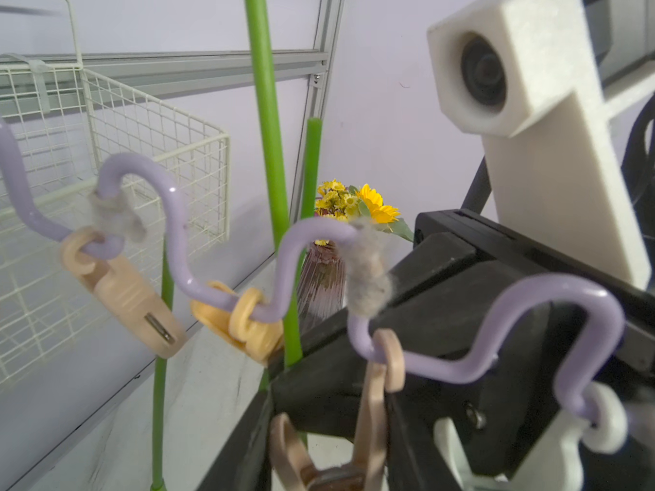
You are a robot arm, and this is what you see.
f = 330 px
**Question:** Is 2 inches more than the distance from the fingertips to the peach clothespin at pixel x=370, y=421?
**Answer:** Yes

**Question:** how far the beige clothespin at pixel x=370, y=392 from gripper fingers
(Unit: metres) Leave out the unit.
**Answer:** 0.02

